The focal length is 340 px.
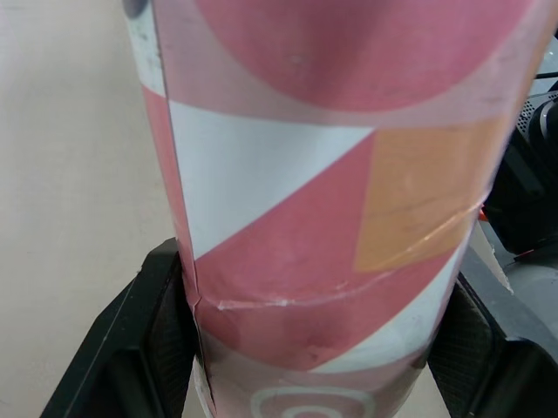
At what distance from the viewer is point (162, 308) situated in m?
0.06

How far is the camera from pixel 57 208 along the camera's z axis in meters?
0.14

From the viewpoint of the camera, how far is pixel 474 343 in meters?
0.06

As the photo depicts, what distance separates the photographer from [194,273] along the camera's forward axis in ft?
0.20

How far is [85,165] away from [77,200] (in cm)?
1.7

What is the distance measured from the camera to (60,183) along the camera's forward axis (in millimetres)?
146

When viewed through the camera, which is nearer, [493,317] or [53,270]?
[493,317]

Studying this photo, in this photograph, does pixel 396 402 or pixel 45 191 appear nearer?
pixel 396 402

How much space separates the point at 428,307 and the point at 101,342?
0.06 meters

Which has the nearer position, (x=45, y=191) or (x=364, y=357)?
(x=364, y=357)

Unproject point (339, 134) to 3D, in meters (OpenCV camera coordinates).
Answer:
(0.008, -0.010, 0.047)

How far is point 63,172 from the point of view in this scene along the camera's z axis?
0.15m

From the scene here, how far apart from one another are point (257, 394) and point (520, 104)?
6.9 centimetres

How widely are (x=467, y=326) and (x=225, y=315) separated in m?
0.04

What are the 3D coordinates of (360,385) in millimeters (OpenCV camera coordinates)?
(15, 33, 64)

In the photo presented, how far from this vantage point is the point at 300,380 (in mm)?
63

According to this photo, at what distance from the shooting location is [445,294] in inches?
2.47
